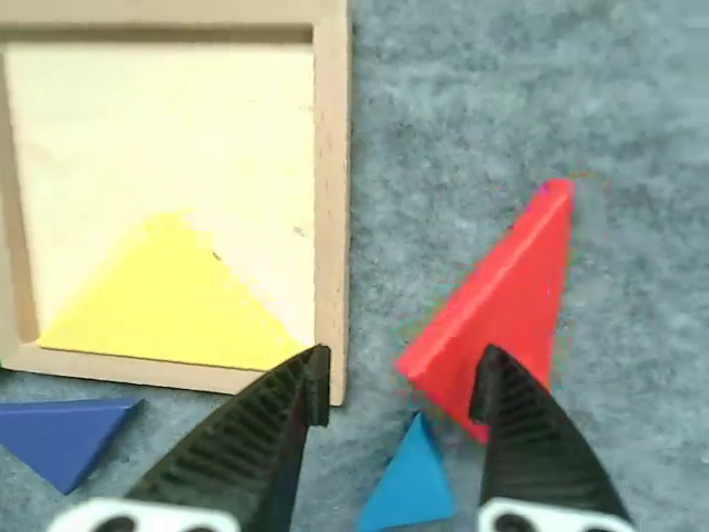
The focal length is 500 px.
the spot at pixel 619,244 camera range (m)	0.143
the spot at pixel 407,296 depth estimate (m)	0.155
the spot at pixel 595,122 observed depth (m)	0.137
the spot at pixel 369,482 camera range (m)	0.170
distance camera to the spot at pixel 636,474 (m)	0.157
